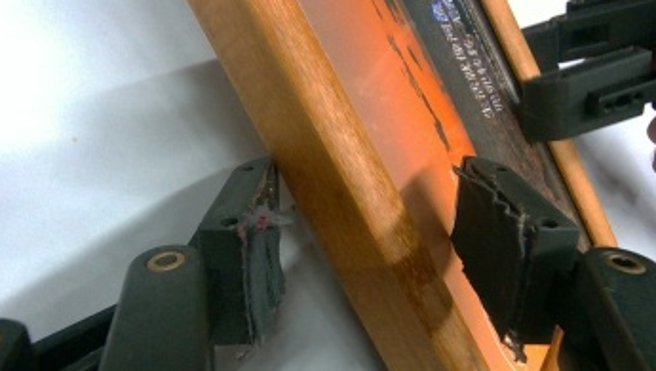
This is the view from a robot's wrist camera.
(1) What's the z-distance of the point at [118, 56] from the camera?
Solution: Somewhere near 0.122 m.
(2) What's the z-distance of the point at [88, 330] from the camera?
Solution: Somewhere near 0.065 m.
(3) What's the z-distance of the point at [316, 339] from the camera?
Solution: Somewhere near 0.111 m.
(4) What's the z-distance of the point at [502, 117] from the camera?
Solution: Somewhere near 0.144 m.
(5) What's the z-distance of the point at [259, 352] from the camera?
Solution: Somewhere near 0.103 m.
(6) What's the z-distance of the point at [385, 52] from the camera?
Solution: Somewhere near 0.107 m.
